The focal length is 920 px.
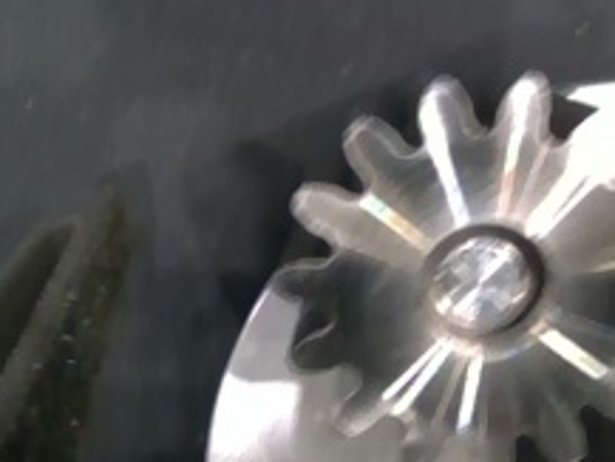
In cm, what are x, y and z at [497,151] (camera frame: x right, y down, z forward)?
(2.3, -1.0, 11.2)

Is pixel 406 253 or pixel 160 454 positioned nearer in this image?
pixel 406 253

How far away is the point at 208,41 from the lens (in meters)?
0.142

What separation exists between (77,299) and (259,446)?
5.4 centimetres

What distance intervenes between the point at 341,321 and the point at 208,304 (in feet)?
0.127

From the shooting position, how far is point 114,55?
0.143 metres

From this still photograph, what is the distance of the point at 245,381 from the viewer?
0.478 ft

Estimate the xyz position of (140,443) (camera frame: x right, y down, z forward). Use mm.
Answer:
(-28, 36, 158)

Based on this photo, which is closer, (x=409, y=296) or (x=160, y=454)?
(x=409, y=296)

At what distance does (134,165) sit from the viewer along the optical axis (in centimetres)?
14.7

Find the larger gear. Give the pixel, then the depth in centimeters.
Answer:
(486, 304), 11.5 centimeters

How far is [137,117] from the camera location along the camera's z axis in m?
0.145

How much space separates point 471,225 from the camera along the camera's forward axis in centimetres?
11.3

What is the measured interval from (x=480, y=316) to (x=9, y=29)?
0.275 ft

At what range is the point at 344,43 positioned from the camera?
0.460 feet

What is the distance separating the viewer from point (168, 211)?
0.148 metres

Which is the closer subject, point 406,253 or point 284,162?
point 406,253
